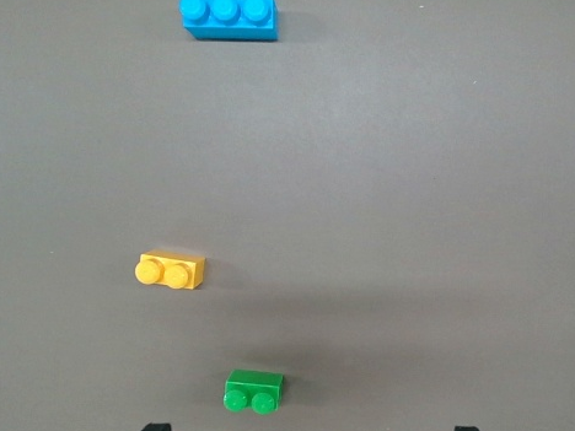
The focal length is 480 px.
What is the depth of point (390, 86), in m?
0.540
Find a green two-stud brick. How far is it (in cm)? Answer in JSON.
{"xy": [252, 389], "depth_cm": 54.8}
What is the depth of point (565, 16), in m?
0.531
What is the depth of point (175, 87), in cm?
53.5
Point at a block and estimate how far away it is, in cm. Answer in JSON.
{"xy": [222, 15], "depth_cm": 47.6}
